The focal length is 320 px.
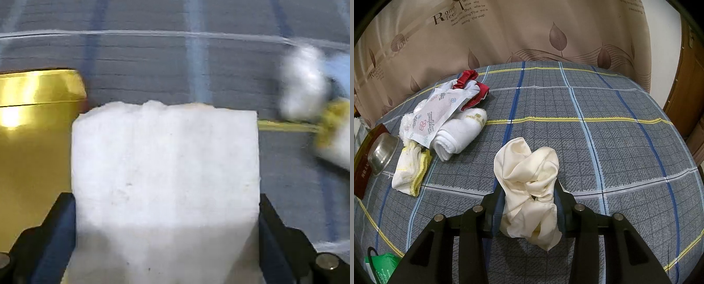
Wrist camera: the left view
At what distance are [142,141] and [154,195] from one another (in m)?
0.020

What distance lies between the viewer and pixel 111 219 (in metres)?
0.107

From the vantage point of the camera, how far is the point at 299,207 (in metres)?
0.234

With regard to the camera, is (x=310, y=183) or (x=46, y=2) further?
(x=46, y=2)

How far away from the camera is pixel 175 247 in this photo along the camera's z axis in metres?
0.104

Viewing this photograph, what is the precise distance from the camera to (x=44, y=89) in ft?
0.788

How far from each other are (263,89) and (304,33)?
104 millimetres

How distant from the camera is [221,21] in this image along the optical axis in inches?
12.56

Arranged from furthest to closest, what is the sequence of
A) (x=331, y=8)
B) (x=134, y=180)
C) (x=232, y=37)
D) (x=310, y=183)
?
(x=331, y=8) → (x=232, y=37) → (x=310, y=183) → (x=134, y=180)

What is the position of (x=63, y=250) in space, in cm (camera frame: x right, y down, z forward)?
(-3.5, 3.5, 9.2)

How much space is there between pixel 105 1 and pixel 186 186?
0.936ft

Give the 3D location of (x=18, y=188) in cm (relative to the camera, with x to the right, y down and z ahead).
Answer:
(-12.1, 3.9, 22.5)

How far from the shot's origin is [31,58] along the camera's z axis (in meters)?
0.282

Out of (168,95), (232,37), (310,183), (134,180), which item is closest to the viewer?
(134,180)

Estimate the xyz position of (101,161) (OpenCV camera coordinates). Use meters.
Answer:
(-0.026, 0.007, 0.111)

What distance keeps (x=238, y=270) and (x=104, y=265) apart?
4.6 cm

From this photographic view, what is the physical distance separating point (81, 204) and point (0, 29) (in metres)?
0.289

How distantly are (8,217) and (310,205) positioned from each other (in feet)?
0.766

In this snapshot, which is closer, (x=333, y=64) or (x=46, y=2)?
(x=333, y=64)

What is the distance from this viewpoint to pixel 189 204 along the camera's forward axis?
0.106 metres

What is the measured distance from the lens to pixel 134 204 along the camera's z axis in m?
0.108

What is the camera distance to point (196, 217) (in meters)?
0.106

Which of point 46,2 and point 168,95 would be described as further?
point 46,2
